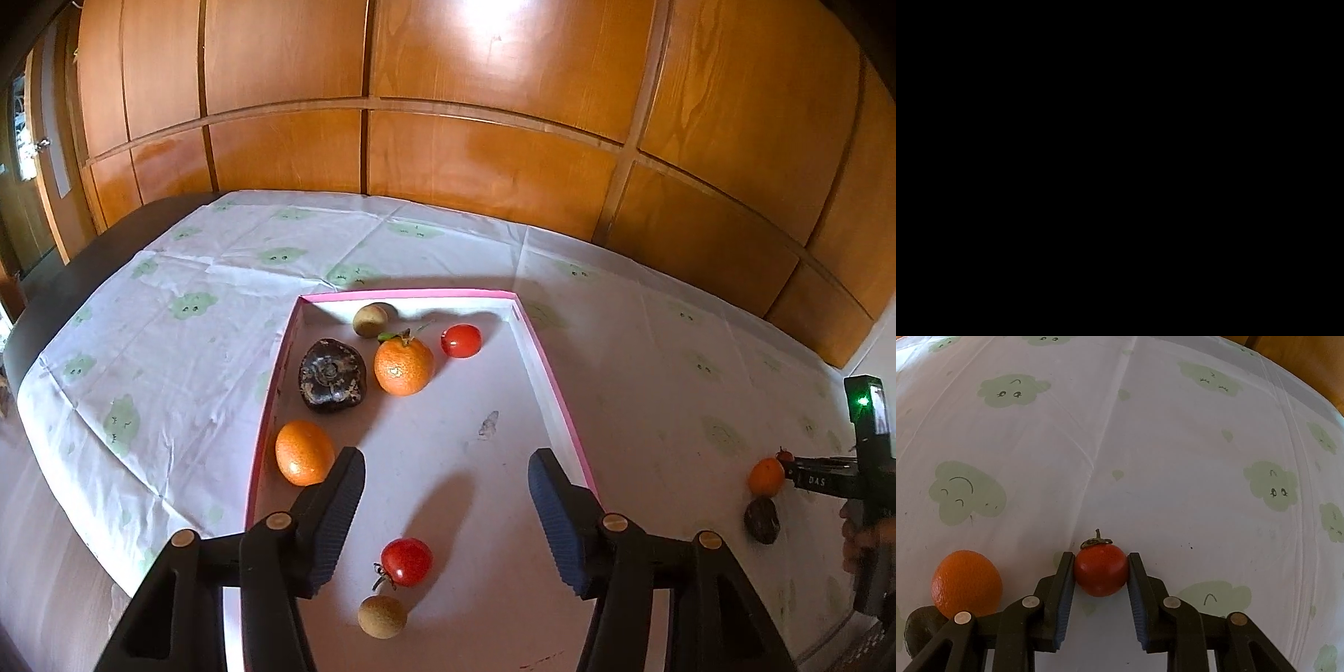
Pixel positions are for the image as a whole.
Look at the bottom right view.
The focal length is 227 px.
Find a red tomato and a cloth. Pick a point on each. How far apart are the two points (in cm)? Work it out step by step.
Red tomato: pixel (1101, 570), depth ≈ 10.6 cm
Cloth: pixel (1142, 426), depth ≈ 16.0 cm
Offset across the image ≈ 9.4 cm
Depth offset = 16.0 - 10.6 = 5.4 cm
Total distance = √(offset across the image² + depth offset²) = √(9.4² + 5.4²) = 10.8 cm
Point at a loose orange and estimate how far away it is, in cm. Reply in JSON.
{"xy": [967, 583], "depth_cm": 8.7}
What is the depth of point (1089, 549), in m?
0.11
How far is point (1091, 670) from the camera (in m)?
0.10
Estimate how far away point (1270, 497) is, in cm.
14.5
